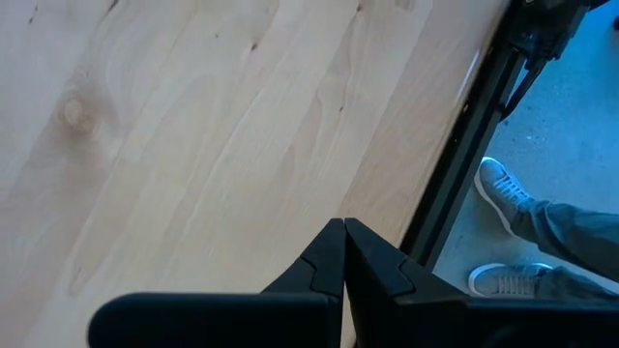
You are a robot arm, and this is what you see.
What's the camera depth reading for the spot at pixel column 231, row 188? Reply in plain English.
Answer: In camera coordinates, the spot at pixel column 231, row 188 has a depth of 20.2 centimeters.
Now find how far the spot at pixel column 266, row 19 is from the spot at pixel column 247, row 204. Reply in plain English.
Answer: The 3D distance between the spot at pixel column 247, row 204 and the spot at pixel column 266, row 19 comes to 12.1 centimeters.
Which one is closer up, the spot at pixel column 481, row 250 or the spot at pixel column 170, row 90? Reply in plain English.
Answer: Comparing the spot at pixel column 481, row 250 with the spot at pixel column 170, row 90, the nearer to the camera is the spot at pixel column 170, row 90.
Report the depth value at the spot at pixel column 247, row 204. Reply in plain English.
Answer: In camera coordinates, the spot at pixel column 247, row 204 has a depth of 20.3 centimeters.
